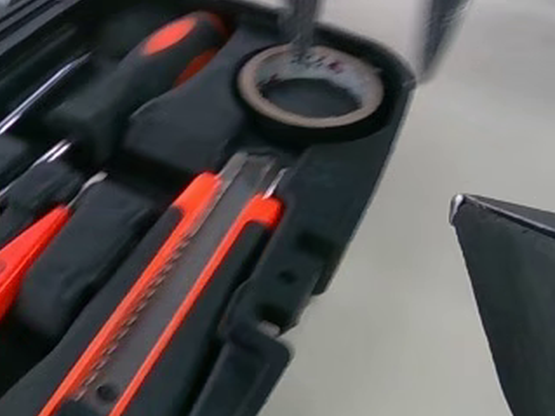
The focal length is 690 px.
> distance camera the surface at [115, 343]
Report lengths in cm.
Looks like 16.6cm.
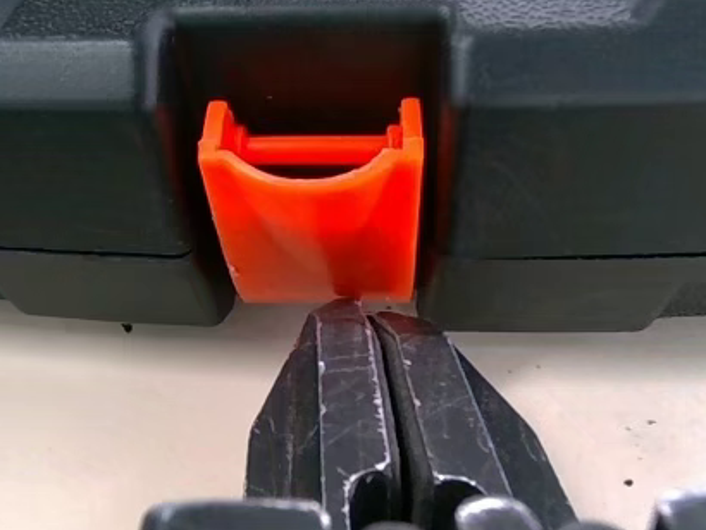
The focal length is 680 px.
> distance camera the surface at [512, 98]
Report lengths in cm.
Looks like 7.2cm.
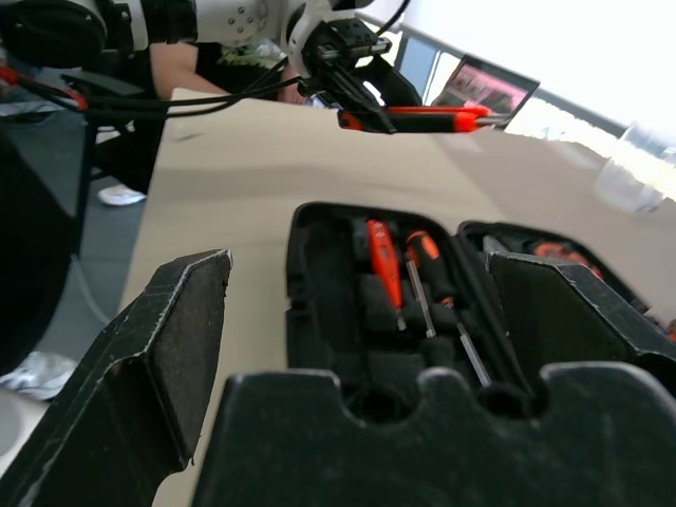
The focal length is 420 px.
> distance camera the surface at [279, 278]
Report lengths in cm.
Looks like 32.5cm.
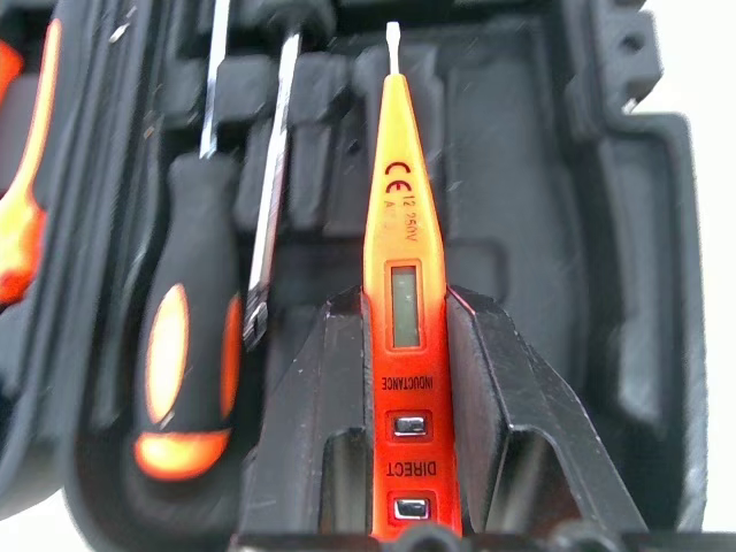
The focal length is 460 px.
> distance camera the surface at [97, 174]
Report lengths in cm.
Looks like 12.2cm.
